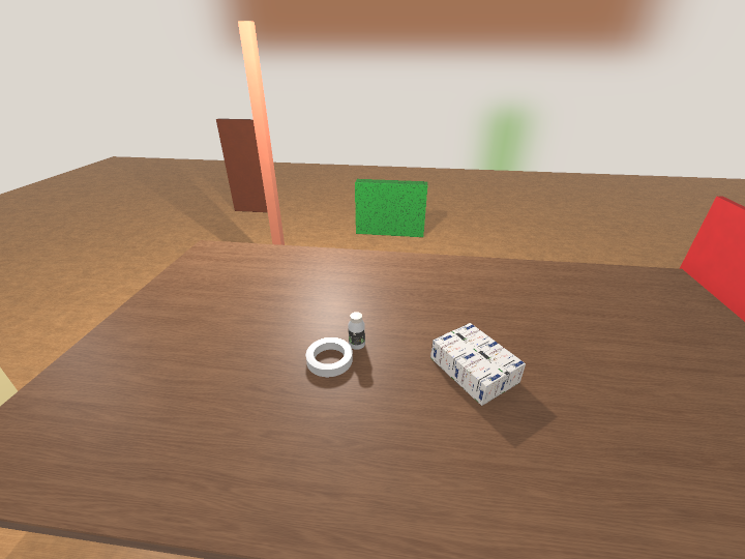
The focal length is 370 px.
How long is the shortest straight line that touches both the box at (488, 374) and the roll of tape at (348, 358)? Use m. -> ~0.19 meters
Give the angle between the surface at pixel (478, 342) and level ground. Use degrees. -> ~0 degrees
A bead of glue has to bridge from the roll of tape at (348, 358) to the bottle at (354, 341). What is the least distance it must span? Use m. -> ~0.01 meters
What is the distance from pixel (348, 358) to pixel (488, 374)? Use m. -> ~0.32 meters
